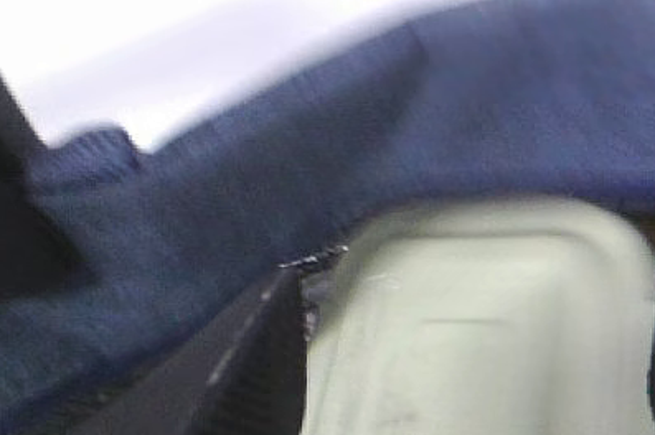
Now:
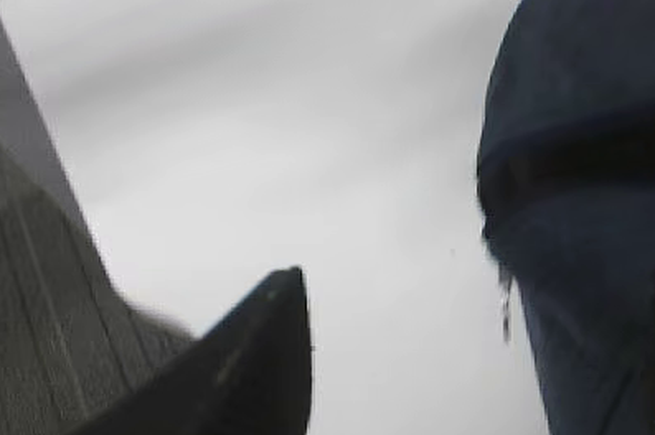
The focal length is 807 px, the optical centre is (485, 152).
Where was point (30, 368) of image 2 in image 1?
out of view
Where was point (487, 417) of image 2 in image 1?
out of view
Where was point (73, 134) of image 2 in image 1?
out of view
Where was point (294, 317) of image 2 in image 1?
on the gripper
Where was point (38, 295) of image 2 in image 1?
out of view
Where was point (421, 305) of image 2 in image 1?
out of view
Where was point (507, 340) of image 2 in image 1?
out of view
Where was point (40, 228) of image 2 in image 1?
out of view
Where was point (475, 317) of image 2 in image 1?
out of view
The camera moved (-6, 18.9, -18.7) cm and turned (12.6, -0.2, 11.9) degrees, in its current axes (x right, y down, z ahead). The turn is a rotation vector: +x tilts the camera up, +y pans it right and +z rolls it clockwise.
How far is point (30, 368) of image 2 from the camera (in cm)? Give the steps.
Match in image 1: out of view, so can't triangulate
Depth by eye ≈ 135.3 cm
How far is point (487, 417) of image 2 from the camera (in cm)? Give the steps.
Match in image 1: out of view, so can't triangulate
Depth by eye ≈ 35.7 cm
